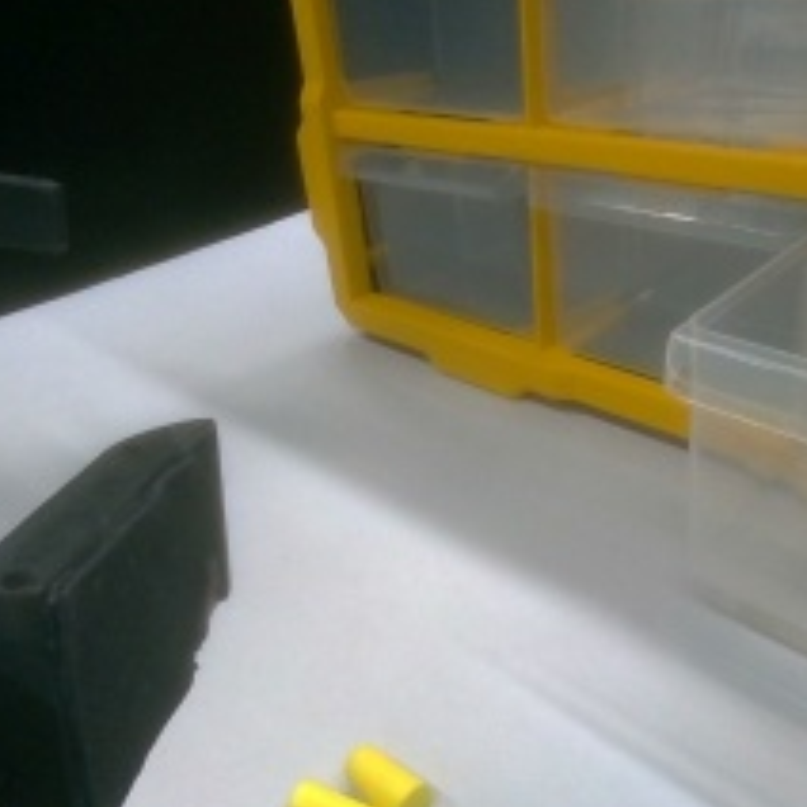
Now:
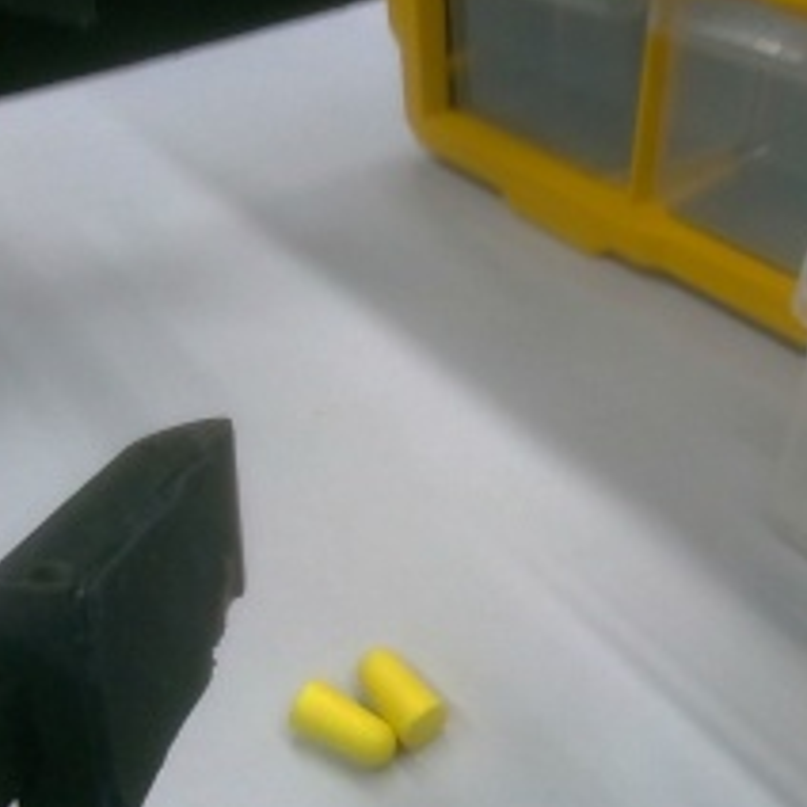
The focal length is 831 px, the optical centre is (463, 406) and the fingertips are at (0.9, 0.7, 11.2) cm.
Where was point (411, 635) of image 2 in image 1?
[390, 731]
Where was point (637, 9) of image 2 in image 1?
[519, 191]
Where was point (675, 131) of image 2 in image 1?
[567, 285]
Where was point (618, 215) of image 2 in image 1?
[530, 360]
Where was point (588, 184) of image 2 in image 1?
[500, 338]
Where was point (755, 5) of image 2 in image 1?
[611, 179]
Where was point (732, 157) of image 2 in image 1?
[621, 302]
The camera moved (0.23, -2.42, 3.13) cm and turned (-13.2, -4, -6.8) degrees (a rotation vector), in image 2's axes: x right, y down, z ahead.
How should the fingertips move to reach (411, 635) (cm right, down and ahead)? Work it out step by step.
Match in image 1: (390, 731)
Lens distortion: small
Corrected for the turn = (390, 731) rotated by (13.2, 4, 6.8) degrees = (426, 518)
Disparity in y = 518 − 635 = -117 px
Pixels from centre = 518 − 406 = 112 px
Depth = (focal length × move down − pixels from centre × move ahead) / disparity = (831 × (-2.42) − 112 × 3.13) / (-117) = (-2011.02 − 350.56) / (-117) = -2361.58 / (-117) = 20.2 cm
Right of the camera = (x − centre x) × depth / focal length = (411 − 463) × 20.2 / 831 = -1.3 cm
Down from the camera = (y − centre y) × depth / focal length = (635 − 406) × 20.2 / 831 = 5.6 cm
Offset = (right, down, depth) − fingertips = (-1.3, 5.6, 20.2) − (0.9, 0.7, 11.2) = (-2.2, 4.9, 9.0) cm
Between the fingers? no
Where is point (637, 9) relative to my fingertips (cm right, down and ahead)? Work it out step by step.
Match in image 1: (519, 191)
Lens distortion: small, but the parallax is too slight for a reliable depth
Estimated depth ≈ 26.9 cm
Right of the camera ≈ 5.7 cm
Down from the camera ≈ -13.0 cm
Offset = (right, down, depth) − fingertips = (5.7, -13.0, 26.9) − (0.9, 0.7, 11.2) = (4.8, -13.7, 15.7) cm
Between the fingers? no
